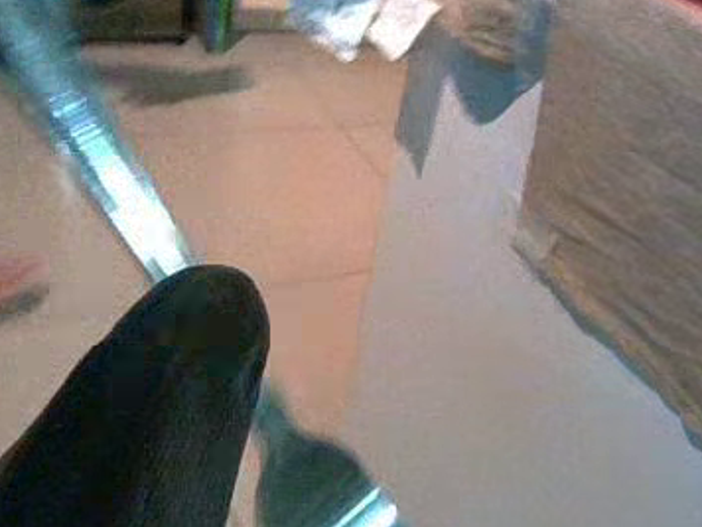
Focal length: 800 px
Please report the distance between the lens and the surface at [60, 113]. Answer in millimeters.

140

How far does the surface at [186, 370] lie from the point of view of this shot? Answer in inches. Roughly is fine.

3

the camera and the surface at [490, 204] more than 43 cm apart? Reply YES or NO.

YES.

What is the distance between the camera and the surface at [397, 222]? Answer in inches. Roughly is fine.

31

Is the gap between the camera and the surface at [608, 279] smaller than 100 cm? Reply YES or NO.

YES.

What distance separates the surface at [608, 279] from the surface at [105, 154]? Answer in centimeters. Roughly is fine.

39

